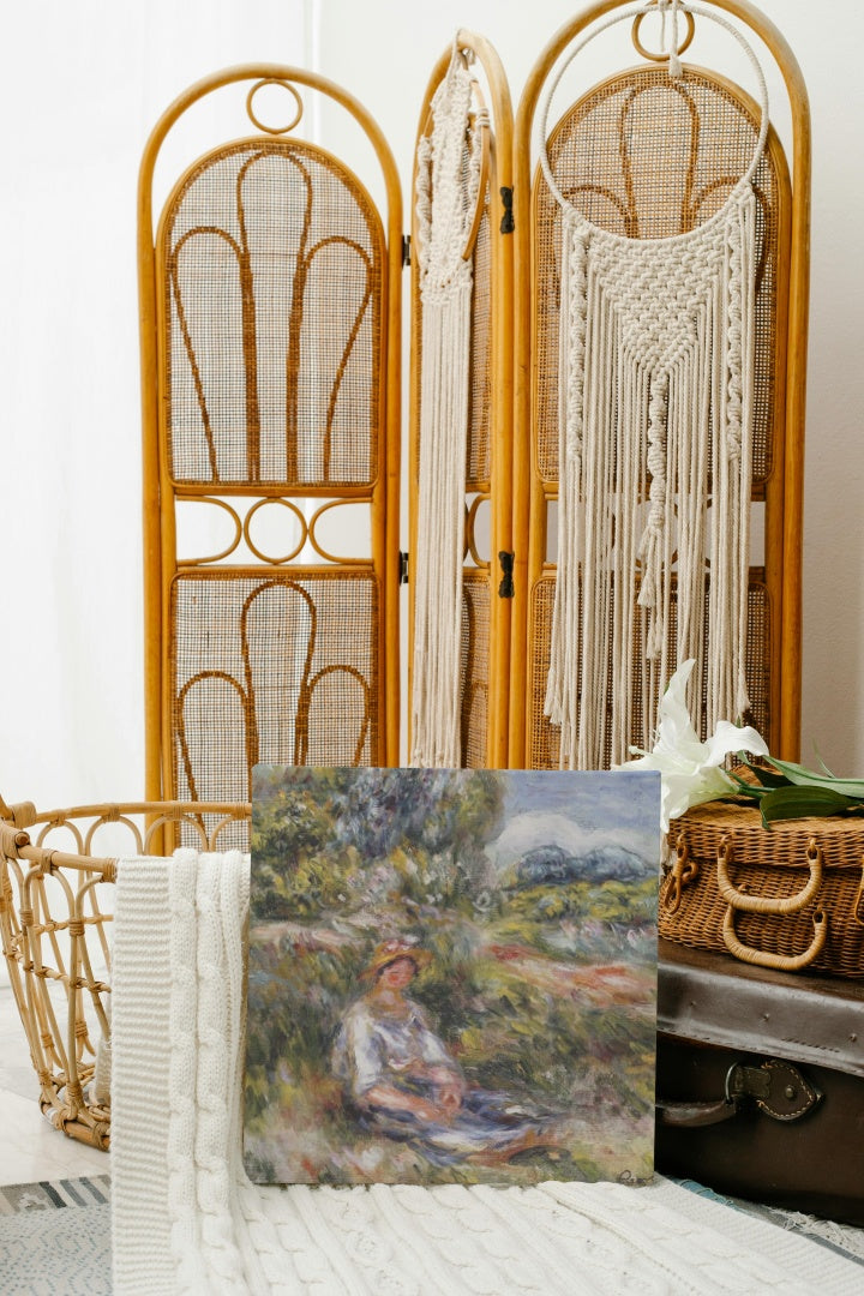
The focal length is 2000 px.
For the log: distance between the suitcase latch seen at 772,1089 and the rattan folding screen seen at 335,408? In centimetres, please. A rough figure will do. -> 145 centimetres
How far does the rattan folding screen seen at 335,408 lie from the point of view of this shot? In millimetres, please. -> 3257 millimetres
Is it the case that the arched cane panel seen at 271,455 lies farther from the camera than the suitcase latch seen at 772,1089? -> yes
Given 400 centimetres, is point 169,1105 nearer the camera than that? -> yes
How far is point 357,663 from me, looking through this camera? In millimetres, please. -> 3303 millimetres
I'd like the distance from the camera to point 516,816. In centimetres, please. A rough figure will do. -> 226 centimetres
